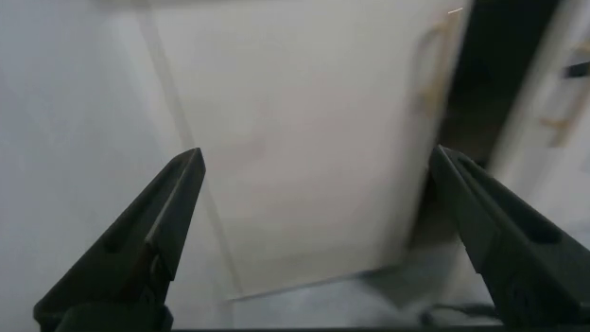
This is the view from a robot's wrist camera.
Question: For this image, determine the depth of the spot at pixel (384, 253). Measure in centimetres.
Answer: Somewhere near 73 centimeters.

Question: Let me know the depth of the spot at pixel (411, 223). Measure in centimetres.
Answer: Around 67 centimeters.

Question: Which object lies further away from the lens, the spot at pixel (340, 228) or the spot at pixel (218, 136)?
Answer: The spot at pixel (340, 228) is more distant.

